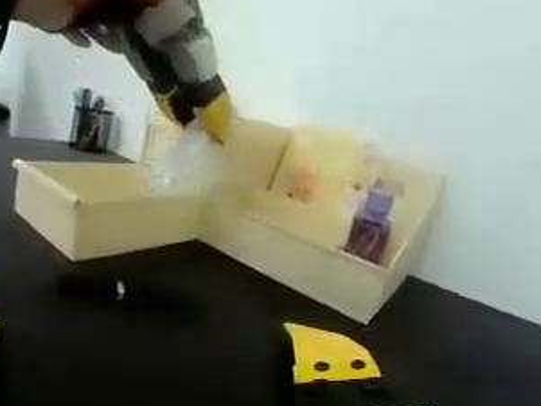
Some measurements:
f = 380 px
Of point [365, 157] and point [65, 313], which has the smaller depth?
Point [65, 313].
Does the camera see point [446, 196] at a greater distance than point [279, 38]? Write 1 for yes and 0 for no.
0
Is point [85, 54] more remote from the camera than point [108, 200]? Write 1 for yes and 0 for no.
1
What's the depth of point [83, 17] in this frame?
20.4 centimeters.
